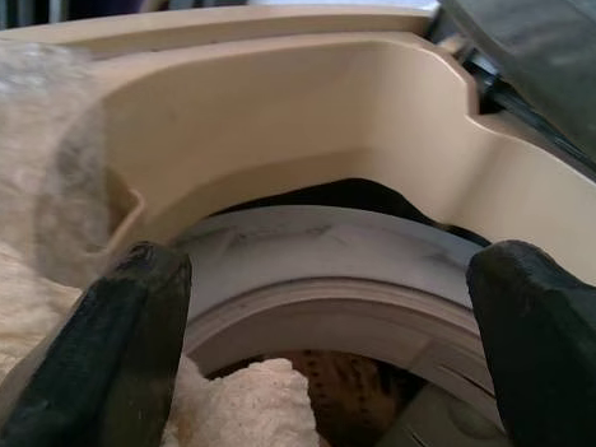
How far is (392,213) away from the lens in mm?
358

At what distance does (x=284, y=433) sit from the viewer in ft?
0.269

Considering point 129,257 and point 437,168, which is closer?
point 129,257

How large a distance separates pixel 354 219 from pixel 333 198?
0.81 inches

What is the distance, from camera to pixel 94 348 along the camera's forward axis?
0.201 ft

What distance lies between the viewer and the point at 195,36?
8.65 inches

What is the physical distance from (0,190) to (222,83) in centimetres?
12.6

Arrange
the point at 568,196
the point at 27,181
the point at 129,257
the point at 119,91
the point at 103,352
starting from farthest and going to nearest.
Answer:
the point at 568,196
the point at 119,91
the point at 27,181
the point at 129,257
the point at 103,352

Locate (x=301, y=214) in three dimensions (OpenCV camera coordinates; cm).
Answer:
(0.2, -0.6, 32.8)

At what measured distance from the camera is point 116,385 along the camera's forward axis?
0.060m

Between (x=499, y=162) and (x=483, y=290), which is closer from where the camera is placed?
(x=483, y=290)

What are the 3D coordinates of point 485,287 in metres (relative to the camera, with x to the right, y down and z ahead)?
(0.035, 0.012, 0.096)

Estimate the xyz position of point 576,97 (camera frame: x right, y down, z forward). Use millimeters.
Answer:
(149, -67, 277)

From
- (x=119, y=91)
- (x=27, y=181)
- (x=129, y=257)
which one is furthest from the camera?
(x=119, y=91)

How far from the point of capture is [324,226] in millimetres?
336

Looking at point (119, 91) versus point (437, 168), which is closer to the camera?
point (119, 91)

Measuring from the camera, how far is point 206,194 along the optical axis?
0.254m

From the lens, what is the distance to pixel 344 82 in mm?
282

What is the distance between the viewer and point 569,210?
0.962ft

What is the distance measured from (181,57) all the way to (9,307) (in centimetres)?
15.1

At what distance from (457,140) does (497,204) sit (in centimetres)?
4.6

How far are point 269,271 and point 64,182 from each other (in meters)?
0.178

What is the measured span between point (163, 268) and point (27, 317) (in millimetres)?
24
